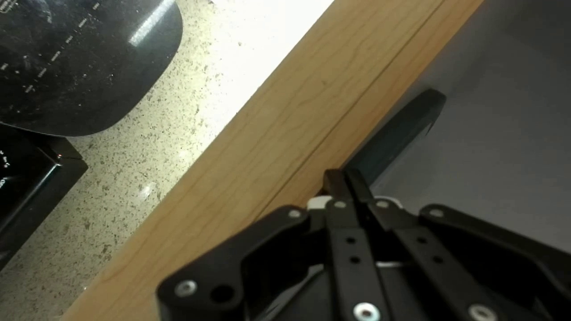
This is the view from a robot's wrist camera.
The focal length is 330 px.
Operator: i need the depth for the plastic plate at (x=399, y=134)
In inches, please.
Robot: 7.9 in.
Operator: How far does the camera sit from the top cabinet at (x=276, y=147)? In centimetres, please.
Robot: 18.1 cm.
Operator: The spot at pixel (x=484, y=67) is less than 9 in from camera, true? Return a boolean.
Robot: False
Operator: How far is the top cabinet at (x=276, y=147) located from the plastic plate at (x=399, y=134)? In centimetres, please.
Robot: 7.7 cm.
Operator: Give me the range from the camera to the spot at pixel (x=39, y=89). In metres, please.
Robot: 0.387 m.
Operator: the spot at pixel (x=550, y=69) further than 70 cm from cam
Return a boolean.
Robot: False
